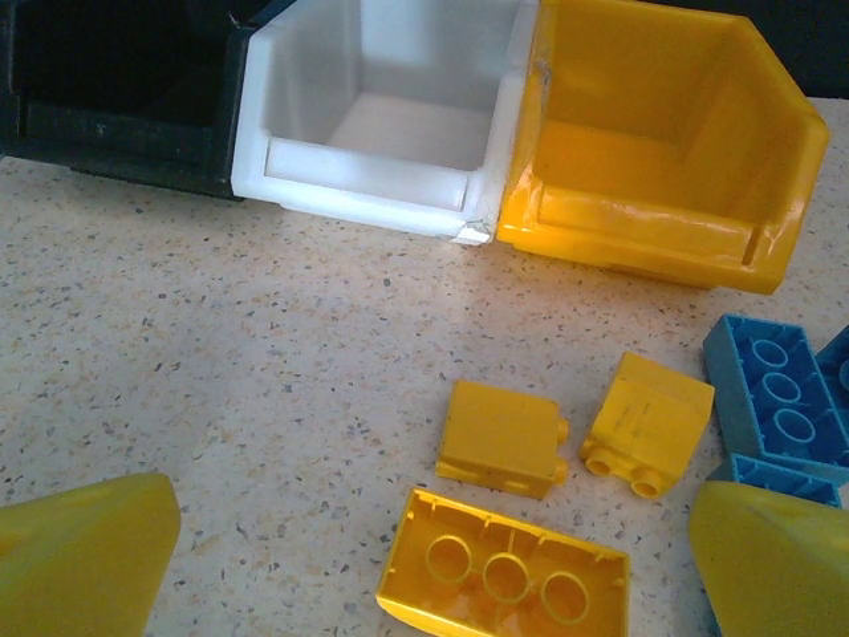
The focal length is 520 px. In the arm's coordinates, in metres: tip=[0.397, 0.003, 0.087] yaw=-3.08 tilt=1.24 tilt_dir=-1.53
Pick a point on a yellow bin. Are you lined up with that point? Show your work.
Yellow bin: pixel (670, 142)
Where the gripper would land, going straight down: (413, 597)
Offset right in the picture ≈ 0.161 m
Offset up in the picture ≈ 0.282 m
Picture right, in the arm's axes = (cos(yaw), sin(yaw)) = (cos(-3.08), sin(-3.08)) = (-0.998, -0.062)
Picture up, in the arm's axes = (-sin(yaw), cos(yaw)) = (0.062, -0.998)
Move = offset right × picture right + offset up × picture up = 0.161 × (-0.998, -0.062) + 0.282 × (0.062, -0.998) = (-0.143, -0.291) m
Goal = tip + move = (0.397, 0.003) + (-0.143, -0.291) = (0.254, -0.288) m
Length of the move = √((-0.143)² + (-0.291)²) = 0.324 m
Lined up (within 0.02 m)? 0.324 ≥ 0.02, so no
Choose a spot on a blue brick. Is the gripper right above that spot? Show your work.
Blue brick: pixel (776, 412)
Where the gripper would land, going straight down: (413, 597)
Offset right in the picture ≈ 0.124 m
Offset up in the picture ≈ 0.062 m
Picture right, in the arm's axes = (cos(yaw), sin(yaw)) = (cos(-3.08), sin(-3.08)) = (-0.998, -0.062)
Picture up, in the arm's axes = (-sin(yaw), cos(yaw)) = (0.062, -0.998)
Move = offset right × picture right + offset up × picture up = 0.124 × (-0.998, -0.062) + 0.062 × (0.062, -0.998) = (-0.120, -0.070) m
Goal = tip + move = (0.397, 0.003) + (-0.120, -0.070) = (0.277, -0.067) m
Length of the move = √((-0.120)² + (-0.070)²) = 0.139 m
Lined up (within 0.02 m)? 0.139 ≥ 0.02, so no
